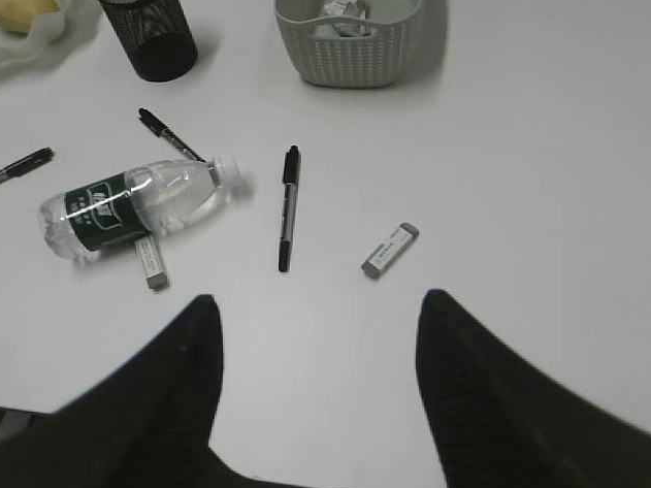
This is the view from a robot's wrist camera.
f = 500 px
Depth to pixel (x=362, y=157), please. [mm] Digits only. 497
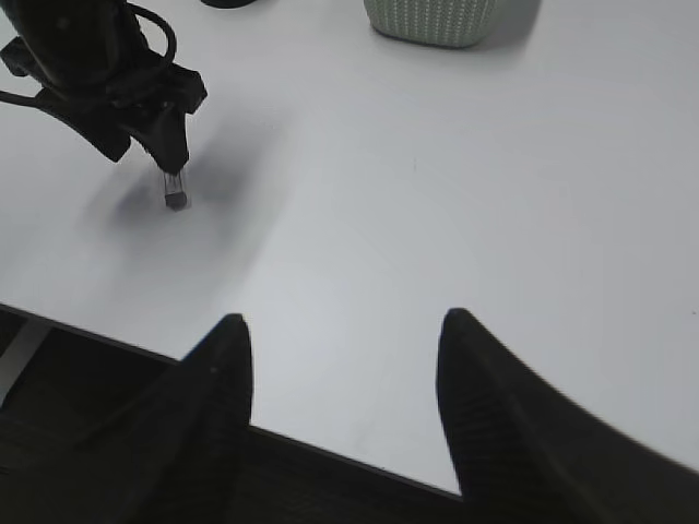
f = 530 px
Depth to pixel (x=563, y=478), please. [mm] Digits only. 63
